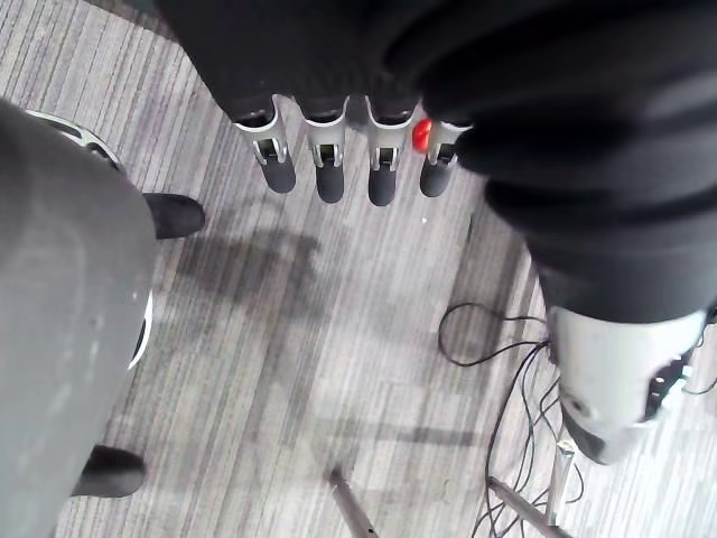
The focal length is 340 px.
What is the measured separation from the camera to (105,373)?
13.1 cm

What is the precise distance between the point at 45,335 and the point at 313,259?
555mm

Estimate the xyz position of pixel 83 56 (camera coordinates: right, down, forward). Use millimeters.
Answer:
(-431, -335, 509)

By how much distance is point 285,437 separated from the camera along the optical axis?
2.149 feet

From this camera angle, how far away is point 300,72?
0.256ft

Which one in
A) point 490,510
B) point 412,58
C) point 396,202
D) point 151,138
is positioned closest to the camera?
point 412,58

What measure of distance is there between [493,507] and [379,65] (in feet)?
3.393

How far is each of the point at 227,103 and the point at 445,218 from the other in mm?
693

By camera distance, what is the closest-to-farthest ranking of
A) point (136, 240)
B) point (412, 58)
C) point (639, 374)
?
1. point (412, 58)
2. point (639, 374)
3. point (136, 240)

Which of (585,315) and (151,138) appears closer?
(585,315)

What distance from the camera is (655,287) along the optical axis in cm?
6.8

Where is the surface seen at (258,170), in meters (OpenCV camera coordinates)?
(-0.199, -0.194, 0.612)

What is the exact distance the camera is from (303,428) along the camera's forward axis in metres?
0.668

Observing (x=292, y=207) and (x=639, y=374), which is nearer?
(x=639, y=374)

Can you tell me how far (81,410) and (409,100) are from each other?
15.4 cm

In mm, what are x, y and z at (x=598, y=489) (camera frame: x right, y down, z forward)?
(682, 624, 1018)

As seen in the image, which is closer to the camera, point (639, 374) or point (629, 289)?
point (629, 289)

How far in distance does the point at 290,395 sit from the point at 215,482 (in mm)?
194

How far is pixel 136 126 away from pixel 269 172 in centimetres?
54.4

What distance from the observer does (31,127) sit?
4.37 inches

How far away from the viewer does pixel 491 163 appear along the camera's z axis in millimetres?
69

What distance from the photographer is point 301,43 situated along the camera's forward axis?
69mm

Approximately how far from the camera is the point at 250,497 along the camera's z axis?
2.091ft
